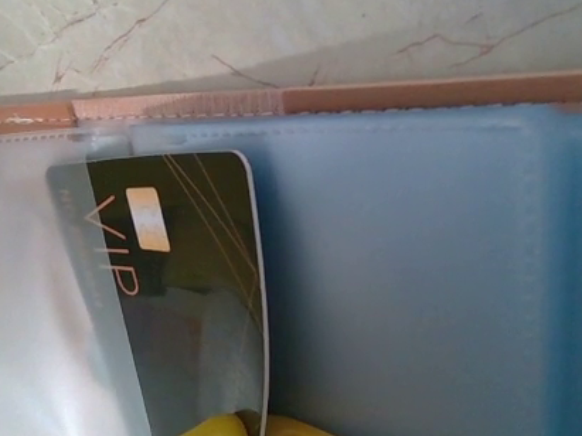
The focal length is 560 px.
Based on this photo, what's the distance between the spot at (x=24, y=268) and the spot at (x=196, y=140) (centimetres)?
approx 5.3 cm

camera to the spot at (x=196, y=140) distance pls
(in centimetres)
It's 8.6 cm away.

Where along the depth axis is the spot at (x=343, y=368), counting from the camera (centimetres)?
Estimated at 8.3 cm.

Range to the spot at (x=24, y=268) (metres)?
I'd estimate 0.112 m.

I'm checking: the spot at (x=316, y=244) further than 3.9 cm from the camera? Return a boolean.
True

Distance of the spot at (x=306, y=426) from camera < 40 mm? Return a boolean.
False

